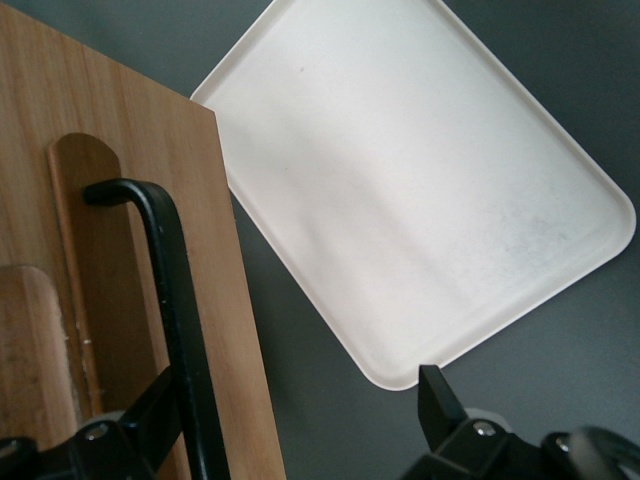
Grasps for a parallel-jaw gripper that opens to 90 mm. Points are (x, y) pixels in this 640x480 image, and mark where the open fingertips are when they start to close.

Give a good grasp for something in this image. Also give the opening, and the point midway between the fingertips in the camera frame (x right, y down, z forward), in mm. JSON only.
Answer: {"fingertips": [[509, 301], [528, 325]], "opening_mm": 25, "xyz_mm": [169, 64, 334]}

